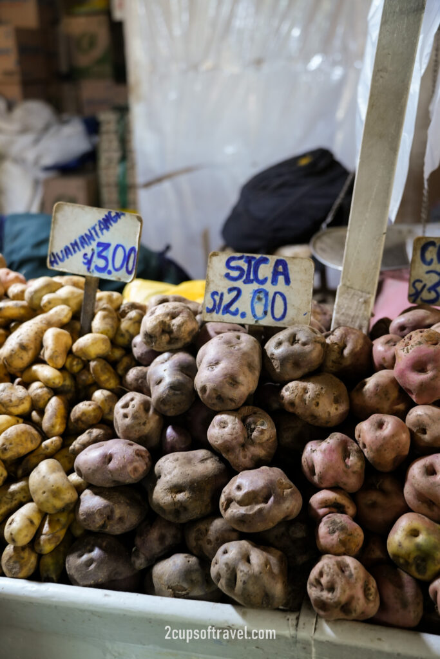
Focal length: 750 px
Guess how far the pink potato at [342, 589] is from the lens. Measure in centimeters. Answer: 80.1 centimetres
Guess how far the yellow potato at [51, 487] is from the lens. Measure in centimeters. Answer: 91.4 centimetres
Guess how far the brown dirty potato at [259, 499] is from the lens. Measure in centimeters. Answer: 84.7 centimetres
